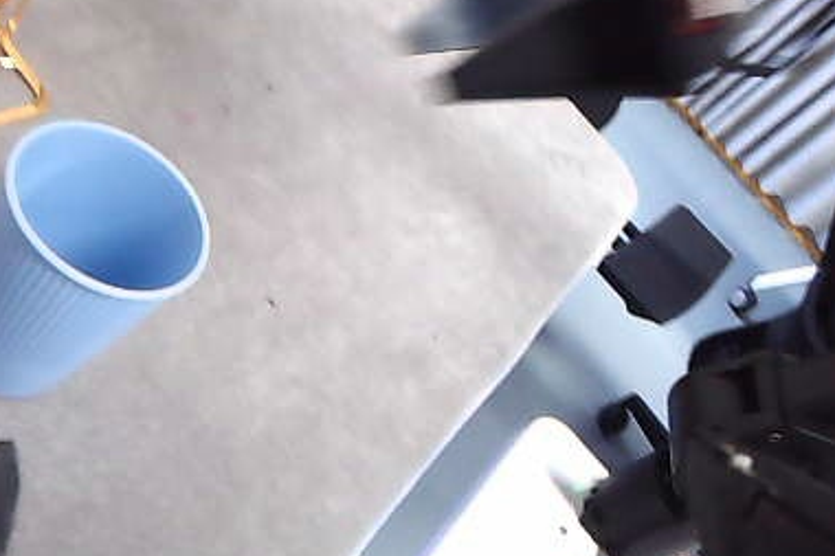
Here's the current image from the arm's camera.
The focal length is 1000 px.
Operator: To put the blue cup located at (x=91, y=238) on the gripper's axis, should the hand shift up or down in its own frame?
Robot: down
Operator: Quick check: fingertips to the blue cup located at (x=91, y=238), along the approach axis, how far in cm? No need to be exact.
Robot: 31
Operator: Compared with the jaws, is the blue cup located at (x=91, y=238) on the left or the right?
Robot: left
